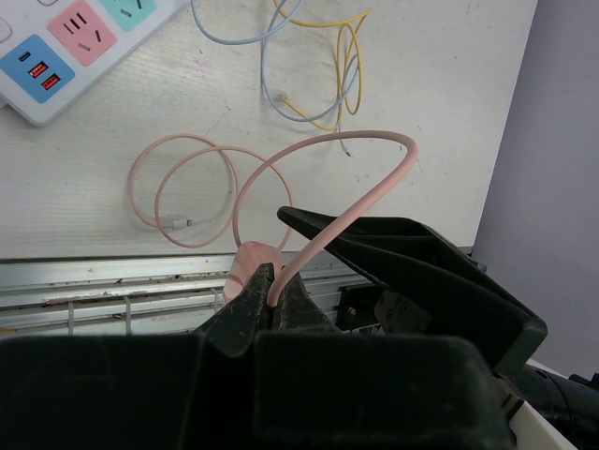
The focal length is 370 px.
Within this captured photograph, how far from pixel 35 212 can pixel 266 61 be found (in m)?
0.260

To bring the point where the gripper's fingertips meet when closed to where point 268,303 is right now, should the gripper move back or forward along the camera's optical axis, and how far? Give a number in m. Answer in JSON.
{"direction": "back", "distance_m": 0.051}

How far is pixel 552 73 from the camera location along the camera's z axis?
0.642 metres

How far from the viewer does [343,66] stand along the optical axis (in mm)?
438

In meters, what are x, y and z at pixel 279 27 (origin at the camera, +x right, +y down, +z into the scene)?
(-0.013, -0.197, 0.359)

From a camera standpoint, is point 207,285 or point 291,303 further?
point 207,285

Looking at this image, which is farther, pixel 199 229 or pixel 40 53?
pixel 199 229

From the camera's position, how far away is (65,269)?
336mm

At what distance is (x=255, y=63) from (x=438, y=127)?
1.066 ft

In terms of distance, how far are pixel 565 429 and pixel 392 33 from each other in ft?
1.491

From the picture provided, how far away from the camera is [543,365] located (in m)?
0.671

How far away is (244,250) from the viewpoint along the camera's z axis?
187mm

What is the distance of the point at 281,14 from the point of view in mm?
378

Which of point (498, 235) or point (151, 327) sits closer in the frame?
point (151, 327)

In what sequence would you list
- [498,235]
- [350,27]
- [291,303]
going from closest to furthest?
[291,303]
[350,27]
[498,235]

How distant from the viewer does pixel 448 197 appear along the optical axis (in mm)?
628

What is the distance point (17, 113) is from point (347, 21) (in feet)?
1.071

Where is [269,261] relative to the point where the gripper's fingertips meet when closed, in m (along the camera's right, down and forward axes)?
(-0.006, -0.001, 0.027)

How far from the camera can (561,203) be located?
641 mm

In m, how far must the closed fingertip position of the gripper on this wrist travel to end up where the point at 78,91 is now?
0.234

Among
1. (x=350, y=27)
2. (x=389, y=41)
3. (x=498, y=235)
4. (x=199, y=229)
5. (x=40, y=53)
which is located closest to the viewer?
(x=40, y=53)

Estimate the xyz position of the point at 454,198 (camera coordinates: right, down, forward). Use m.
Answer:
(0.283, -0.053, 0.640)

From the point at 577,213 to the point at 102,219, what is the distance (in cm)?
72.2

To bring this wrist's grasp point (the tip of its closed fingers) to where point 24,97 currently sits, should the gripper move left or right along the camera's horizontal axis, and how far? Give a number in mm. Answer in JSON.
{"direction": "left", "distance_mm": 185}

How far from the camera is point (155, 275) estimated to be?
386mm

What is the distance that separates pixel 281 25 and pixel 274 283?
1.072ft

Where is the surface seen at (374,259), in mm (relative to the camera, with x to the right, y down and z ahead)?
(36, 13, 161)
